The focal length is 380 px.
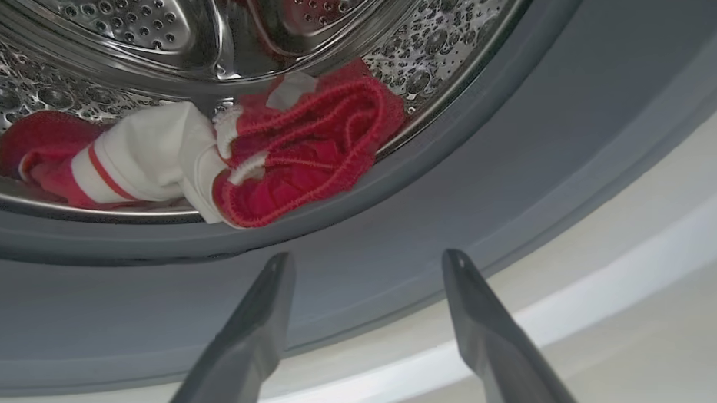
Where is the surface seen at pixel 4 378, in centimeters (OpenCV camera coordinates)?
(-9.4, 4.7, 9.5)

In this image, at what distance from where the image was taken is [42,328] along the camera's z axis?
0.100 meters

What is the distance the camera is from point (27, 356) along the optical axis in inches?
3.74

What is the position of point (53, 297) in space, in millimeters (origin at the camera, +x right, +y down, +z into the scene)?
(-89, 28, 107)

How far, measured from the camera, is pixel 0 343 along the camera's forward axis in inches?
3.73

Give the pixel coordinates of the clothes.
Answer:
(239, 156)

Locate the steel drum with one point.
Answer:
(101, 3)

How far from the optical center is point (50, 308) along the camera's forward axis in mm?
104

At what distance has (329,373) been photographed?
175mm

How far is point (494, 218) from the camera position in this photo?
117 millimetres

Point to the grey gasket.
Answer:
(486, 195)

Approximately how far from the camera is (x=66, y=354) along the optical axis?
0.098 metres

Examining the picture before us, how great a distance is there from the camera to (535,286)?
6.09 inches
